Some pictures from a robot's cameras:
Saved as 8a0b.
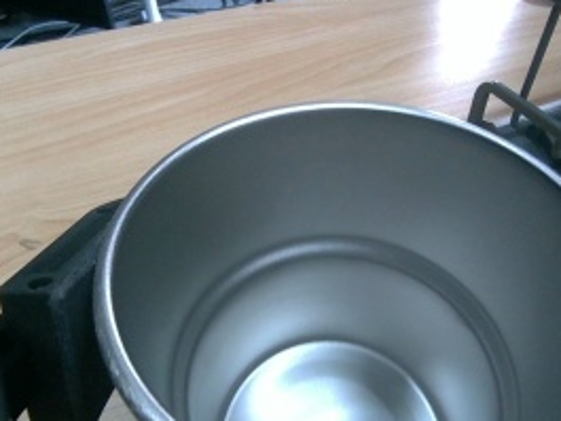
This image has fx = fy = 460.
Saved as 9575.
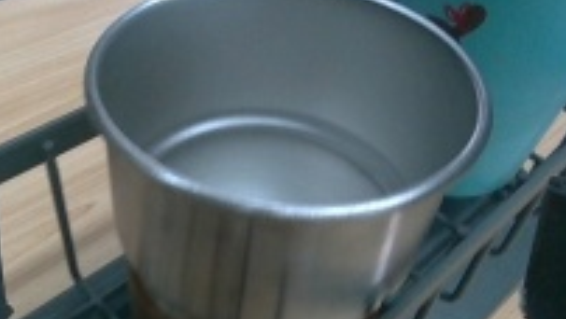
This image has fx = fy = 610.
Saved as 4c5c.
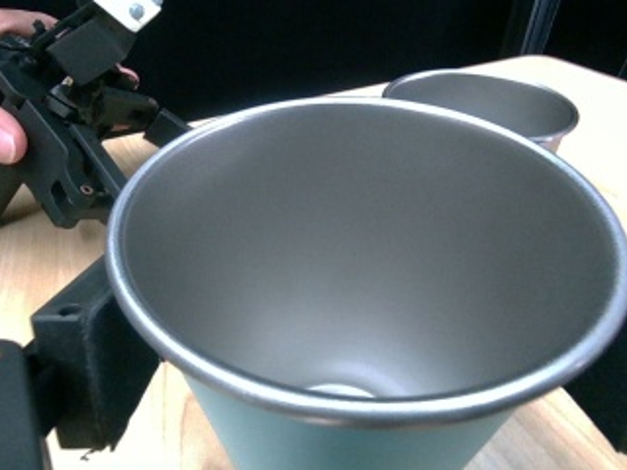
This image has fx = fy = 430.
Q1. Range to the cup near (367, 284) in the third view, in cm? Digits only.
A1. 13.1

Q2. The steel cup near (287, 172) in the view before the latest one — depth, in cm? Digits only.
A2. 16.0

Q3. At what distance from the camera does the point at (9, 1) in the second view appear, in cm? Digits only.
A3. 37.4

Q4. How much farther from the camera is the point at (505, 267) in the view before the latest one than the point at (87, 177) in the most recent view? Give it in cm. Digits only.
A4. 5.3

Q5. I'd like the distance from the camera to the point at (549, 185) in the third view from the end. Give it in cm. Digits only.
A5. 7.5

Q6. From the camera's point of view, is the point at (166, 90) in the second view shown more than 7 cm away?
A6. yes

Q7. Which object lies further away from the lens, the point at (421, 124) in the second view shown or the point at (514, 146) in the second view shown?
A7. point at (514, 146) in the second view shown

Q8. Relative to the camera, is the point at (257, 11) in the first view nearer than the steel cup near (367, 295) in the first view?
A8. no

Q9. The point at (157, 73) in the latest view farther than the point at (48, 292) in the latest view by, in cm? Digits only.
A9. 73.8

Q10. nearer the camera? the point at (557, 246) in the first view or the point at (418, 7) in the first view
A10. point at (557, 246) in the first view

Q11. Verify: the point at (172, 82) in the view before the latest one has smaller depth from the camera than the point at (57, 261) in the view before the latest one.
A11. yes

